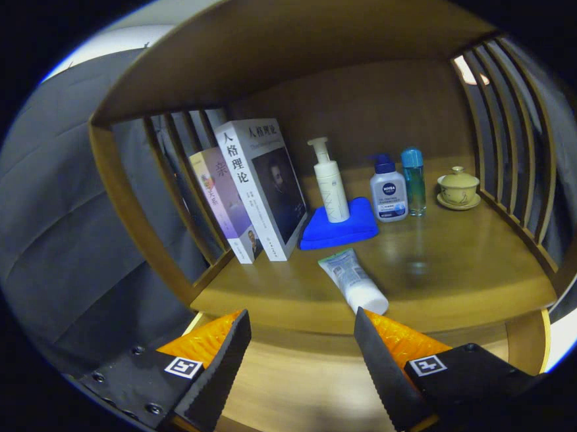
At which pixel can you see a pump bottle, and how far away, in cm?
[329,181], 37.1 cm

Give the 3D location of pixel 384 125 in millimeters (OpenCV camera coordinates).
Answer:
(188, -216, 372)

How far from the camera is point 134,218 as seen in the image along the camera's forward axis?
250 mm

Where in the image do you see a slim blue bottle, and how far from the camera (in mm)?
(414,180), 318 mm

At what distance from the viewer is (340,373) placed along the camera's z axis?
22.1 cm

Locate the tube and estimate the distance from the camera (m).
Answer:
[354,284], 0.209 m

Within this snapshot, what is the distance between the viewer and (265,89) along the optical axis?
416 mm

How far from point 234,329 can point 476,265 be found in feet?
0.941

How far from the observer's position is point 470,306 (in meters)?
0.148

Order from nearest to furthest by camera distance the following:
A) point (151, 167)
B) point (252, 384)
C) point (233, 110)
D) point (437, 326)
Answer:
point (437, 326) < point (252, 384) < point (233, 110) < point (151, 167)

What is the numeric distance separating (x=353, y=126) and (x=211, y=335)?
1.487 feet

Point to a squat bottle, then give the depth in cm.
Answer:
(388, 191), 33.7 cm

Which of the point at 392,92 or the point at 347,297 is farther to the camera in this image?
the point at 392,92

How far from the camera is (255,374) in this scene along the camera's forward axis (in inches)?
9.97

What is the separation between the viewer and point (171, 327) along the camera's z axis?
0.706 metres

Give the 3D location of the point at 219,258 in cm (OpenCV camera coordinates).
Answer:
(-13.6, 9.1, 39.7)

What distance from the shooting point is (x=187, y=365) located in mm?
59

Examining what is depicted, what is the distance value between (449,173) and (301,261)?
0.373 meters

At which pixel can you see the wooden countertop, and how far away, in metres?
(458, 260), 0.216 metres

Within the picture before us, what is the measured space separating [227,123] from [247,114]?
0.740 feet

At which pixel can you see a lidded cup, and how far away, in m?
(458,187), 0.288 m

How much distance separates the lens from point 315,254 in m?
0.346

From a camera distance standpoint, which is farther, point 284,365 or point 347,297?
point 284,365
